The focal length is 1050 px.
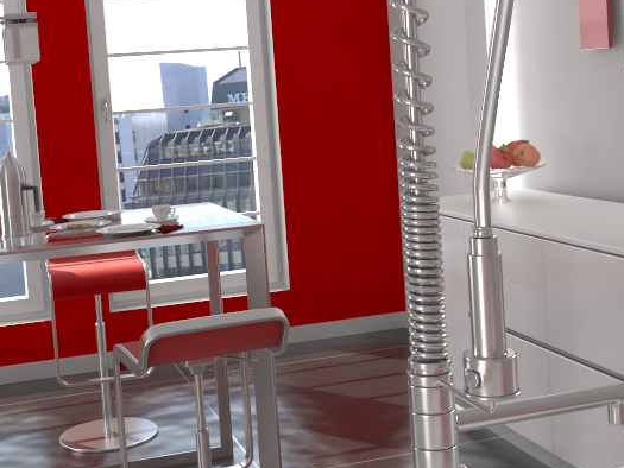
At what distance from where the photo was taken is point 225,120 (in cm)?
581

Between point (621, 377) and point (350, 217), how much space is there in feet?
9.18

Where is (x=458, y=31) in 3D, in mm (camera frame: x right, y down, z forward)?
(713, -989, 5107)

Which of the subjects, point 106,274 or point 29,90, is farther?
point 29,90

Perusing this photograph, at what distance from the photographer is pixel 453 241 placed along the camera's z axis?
4.33 meters

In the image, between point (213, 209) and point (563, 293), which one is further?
point (213, 209)

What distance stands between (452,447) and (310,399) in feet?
13.0

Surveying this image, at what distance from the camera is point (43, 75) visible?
17.6 feet

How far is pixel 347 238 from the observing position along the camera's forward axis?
19.6ft

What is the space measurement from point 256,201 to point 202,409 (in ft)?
9.85

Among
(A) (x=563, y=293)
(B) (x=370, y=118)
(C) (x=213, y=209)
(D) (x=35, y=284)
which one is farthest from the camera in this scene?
(B) (x=370, y=118)

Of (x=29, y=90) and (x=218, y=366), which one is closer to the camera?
(x=218, y=366)

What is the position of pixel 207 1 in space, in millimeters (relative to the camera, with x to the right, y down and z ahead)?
(-574, -1275, 5702)

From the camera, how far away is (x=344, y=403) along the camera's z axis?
15.7 feet

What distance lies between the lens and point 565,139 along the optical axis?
15.4ft

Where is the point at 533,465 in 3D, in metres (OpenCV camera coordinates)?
(0.80, 0.84, 3.93)

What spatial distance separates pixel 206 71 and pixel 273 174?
0.69m

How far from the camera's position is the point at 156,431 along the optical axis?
453 centimetres

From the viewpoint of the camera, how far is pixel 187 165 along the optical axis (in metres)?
5.77

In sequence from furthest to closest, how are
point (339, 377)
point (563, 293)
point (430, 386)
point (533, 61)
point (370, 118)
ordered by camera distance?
point (370, 118)
point (339, 377)
point (533, 61)
point (563, 293)
point (430, 386)

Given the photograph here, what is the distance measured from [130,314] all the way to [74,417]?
912mm

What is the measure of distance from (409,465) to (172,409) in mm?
1322

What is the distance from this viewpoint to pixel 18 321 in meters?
5.54
